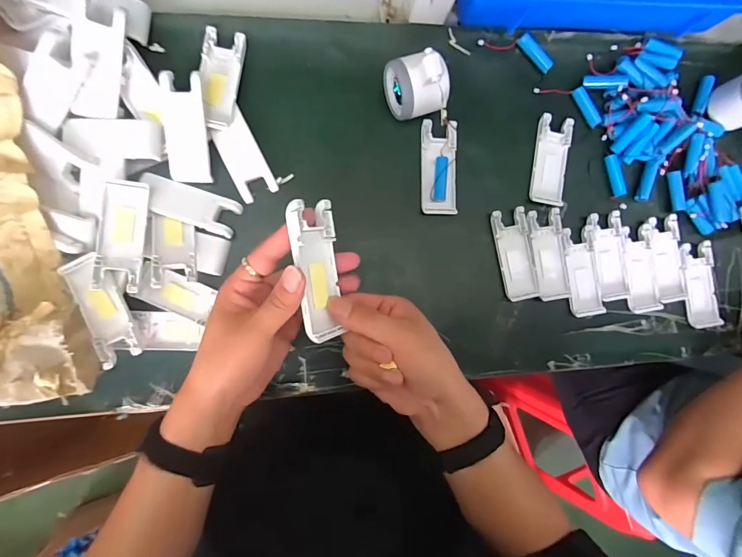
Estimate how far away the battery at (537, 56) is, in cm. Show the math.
Edges: (520, 36), (550, 69)
True span ≈ 5.2 cm
Span in the image = sqrt((550 - 520)^2 + (69 - 36)^2) = 45 px
Focal length ≈ 380 px
Distance = focal length * true span / span in the image = 380 * 5.2 / 45 = 43.9 cm
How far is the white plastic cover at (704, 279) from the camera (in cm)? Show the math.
Edges: (689, 243), (702, 328)
True span ≈ 10.6 cm
Span in the image = sqrt((702 - 689)^2 + (328 - 243)^2) = 86 px
Distance = focal length * true span / span in the image = 380 * 10.6 / 86 = 46.8 cm
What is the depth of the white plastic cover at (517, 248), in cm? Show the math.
Edges: (499, 211), (515, 302)
True span ≈ 10.7 cm
Span in the image = sqrt((515 - 499)^2 + (302 - 211)^2) = 92 px
Distance = focal length * true span / span in the image = 380 * 10.7 / 92 = 44.2 cm
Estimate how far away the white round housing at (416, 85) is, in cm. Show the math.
Edges: (416, 53), (416, 117)
True span ≈ 6.6 cm
Span in the image = 117 - 53 = 64 px
Distance = focal length * true span / span in the image = 380 * 6.6 / 64 = 39.2 cm
